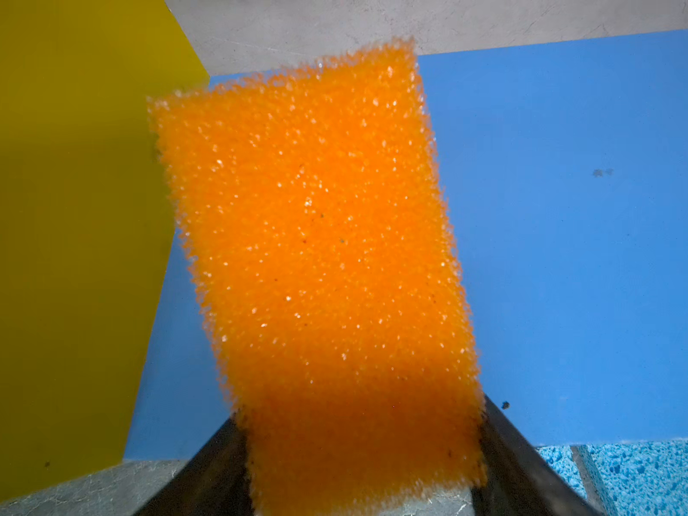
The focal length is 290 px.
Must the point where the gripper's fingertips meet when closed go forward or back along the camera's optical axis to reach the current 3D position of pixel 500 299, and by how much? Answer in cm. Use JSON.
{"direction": "forward", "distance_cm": 2.5}

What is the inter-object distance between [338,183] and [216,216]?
31mm

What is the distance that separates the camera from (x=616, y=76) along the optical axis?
15.0 cm

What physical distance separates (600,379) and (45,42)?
0.228m

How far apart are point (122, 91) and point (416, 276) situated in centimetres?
14.6

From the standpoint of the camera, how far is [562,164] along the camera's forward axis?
0.449 ft

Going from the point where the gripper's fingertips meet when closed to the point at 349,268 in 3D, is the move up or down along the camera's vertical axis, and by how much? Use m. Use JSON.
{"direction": "up", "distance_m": 0.045}

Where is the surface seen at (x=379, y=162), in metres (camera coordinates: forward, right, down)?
(0.070, 0.009, -0.022)

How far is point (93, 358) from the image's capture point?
4.47 inches

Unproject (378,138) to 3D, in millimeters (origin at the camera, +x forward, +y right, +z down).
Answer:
(69, 9, -28)

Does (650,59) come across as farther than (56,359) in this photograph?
Yes

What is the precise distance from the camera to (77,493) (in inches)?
10.34

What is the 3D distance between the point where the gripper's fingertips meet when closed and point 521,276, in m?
0.086

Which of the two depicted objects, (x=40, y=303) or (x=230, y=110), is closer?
(x=230, y=110)

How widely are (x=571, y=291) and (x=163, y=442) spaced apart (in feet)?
0.582

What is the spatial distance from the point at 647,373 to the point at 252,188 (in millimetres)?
154

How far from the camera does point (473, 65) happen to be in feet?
0.547

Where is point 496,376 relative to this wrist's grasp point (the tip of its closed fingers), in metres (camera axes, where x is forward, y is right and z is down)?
(0.016, 0.053, -0.003)

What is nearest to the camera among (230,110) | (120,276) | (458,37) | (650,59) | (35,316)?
(230,110)

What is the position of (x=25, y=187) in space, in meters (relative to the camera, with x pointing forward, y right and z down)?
(0.095, -0.096, -0.020)

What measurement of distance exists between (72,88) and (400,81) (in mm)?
120

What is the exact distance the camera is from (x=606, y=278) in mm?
117

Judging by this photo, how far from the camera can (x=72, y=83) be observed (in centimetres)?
11.0

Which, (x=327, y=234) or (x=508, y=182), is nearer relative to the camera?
(x=327, y=234)

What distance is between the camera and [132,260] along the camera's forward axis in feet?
0.430

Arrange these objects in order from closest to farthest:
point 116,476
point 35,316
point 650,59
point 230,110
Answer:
point 230,110
point 35,316
point 650,59
point 116,476

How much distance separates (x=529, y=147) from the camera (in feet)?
0.469
